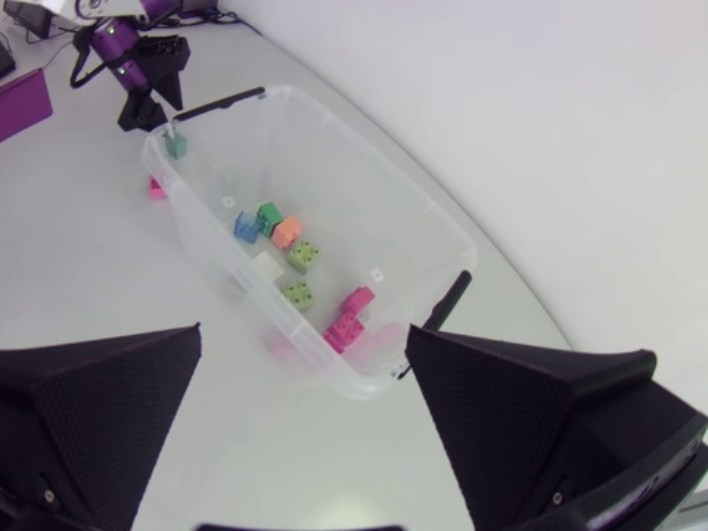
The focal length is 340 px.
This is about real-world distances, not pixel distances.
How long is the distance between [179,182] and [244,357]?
0.213m

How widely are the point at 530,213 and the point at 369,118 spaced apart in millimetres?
380

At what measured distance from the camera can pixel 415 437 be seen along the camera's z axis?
0.384 metres

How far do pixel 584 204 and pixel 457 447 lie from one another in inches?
21.85

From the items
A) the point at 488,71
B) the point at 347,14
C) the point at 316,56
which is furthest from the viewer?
the point at 316,56

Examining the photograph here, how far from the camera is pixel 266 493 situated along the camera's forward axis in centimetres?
29.0

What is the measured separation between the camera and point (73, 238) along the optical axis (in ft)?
1.053

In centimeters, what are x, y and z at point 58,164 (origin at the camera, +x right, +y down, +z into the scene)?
(-45.0, -15.3, 34.9)

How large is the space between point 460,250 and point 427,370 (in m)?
0.240

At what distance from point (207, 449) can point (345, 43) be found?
0.753 m

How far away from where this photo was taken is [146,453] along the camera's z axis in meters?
0.062

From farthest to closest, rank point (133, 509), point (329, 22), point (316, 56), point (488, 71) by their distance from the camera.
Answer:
point (316, 56) > point (329, 22) > point (488, 71) > point (133, 509)

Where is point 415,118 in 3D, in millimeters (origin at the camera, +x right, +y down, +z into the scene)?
(128, -286, 612)

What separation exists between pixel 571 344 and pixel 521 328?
0.601ft

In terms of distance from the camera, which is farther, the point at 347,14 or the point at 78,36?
the point at 347,14

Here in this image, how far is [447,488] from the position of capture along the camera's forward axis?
1.189ft

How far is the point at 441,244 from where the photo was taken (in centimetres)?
32.9

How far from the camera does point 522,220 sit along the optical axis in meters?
0.568

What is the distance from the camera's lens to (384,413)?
1.265 feet

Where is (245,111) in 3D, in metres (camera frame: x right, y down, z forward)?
(-0.110, -0.162, 0.311)

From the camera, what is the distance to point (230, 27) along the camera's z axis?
69.9 cm

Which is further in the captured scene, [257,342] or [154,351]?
[257,342]

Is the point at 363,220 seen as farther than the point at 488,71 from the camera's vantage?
No
